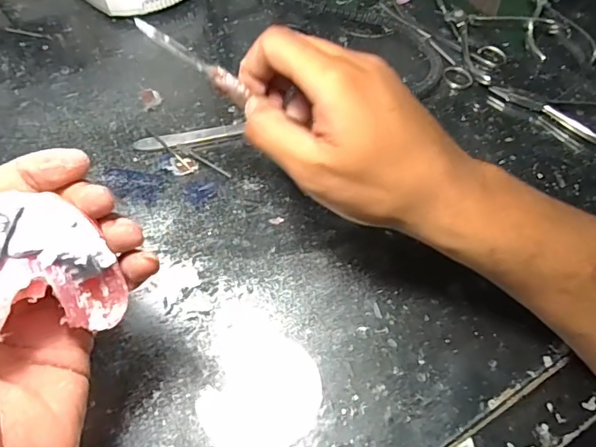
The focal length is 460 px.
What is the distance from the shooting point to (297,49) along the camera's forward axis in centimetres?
22.0

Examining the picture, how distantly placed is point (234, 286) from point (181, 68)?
22.4 cm

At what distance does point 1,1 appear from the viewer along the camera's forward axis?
0.48 metres

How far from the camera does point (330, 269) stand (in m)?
0.30

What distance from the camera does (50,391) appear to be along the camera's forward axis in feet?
0.65

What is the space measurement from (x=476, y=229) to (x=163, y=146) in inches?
9.78

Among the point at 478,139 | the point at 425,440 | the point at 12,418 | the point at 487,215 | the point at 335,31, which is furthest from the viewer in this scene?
the point at 335,31

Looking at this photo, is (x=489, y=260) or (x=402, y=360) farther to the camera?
(x=402, y=360)

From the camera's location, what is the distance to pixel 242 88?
0.826ft

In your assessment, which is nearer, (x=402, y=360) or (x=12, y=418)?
(x=12, y=418)

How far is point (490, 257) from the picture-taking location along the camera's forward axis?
0.22m

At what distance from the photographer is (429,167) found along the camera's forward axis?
0.22 m

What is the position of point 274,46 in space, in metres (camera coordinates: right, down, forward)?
(-0.011, -0.089, 0.227)

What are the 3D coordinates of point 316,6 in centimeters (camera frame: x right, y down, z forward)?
(1.9, -22.2, 45.4)

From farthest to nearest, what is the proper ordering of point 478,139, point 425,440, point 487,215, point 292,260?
point 478,139 → point 292,260 → point 425,440 → point 487,215

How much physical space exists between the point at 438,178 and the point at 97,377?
0.699 feet

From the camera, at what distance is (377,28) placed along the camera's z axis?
439 mm

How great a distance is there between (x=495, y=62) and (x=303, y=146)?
28.8 cm

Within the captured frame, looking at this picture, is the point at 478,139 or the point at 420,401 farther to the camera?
the point at 478,139

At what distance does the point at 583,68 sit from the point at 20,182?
45.5 centimetres

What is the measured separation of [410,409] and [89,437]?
167 mm

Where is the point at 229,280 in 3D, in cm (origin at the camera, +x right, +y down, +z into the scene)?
(-4.2, 3.5, 30.3)

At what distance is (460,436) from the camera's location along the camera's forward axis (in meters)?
0.25
